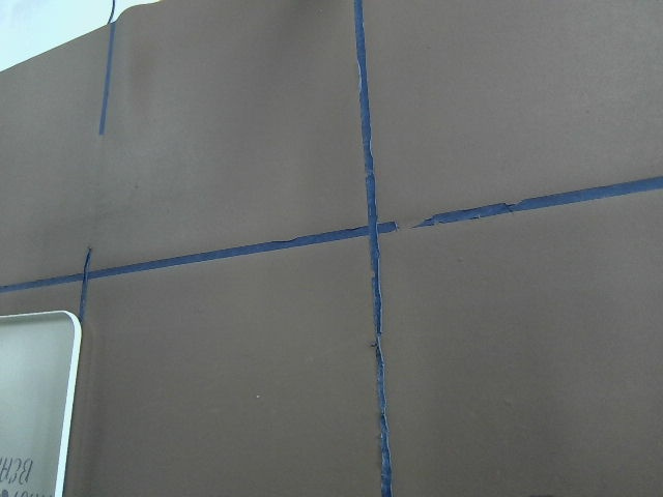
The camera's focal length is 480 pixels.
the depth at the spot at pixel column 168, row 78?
652 mm
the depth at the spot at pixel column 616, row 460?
349 mm
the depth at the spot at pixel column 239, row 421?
484 mm
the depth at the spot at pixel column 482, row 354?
404 mm
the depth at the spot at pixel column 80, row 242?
648 mm
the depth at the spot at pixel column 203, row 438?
496 mm
